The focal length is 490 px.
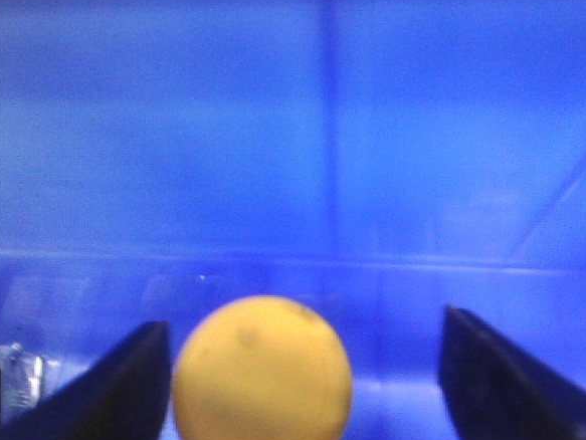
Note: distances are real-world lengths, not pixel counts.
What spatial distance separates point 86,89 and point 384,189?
8.5 centimetres

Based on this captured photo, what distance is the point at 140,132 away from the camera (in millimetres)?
131

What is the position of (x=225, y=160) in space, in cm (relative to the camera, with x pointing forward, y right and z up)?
(13.9, -1.9, 1.7)

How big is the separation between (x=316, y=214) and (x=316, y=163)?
0.029 metres

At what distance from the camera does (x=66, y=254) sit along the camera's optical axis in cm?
20.5

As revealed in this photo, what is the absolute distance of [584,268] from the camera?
18.5cm

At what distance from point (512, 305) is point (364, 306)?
56mm

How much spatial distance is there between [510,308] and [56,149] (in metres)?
0.165

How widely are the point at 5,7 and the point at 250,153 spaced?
0.207 ft

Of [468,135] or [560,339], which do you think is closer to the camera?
[468,135]

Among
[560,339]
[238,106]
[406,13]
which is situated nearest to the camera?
[406,13]

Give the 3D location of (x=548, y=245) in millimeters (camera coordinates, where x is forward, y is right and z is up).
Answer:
(173, 89, -9)

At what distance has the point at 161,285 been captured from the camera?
0.202 metres

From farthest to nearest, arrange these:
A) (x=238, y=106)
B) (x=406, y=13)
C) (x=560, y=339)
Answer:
(x=560, y=339)
(x=238, y=106)
(x=406, y=13)

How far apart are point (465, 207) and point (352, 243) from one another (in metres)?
0.043

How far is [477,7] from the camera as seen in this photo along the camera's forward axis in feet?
0.304

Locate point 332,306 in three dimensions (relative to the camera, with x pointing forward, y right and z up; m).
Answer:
(0.194, 0.015, -0.034)

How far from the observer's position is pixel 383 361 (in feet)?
0.607

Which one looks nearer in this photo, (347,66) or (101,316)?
(347,66)

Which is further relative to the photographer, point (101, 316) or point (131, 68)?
point (101, 316)

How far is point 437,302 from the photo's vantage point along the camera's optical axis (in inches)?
7.55

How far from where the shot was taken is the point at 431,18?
3.74 inches

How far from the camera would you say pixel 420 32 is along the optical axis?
9.8 centimetres
